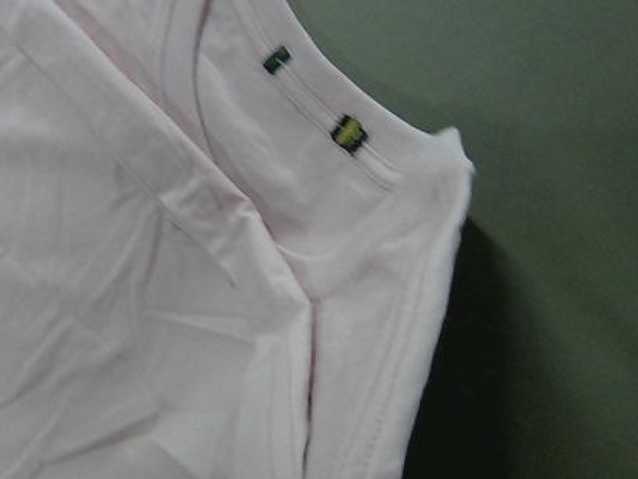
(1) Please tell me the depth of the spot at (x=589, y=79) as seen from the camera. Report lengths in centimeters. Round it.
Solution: Approx. 29 centimeters.
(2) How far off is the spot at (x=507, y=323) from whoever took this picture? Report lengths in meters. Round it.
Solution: Approx. 0.30 meters.
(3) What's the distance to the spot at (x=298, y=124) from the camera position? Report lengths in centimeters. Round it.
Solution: Approx. 31 centimeters.
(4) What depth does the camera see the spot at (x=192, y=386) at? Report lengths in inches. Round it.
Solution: Approx. 13 inches.
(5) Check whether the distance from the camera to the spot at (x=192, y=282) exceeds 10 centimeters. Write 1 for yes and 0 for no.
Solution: 1
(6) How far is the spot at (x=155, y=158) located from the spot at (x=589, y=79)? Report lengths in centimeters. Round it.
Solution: Approx. 19 centimeters.
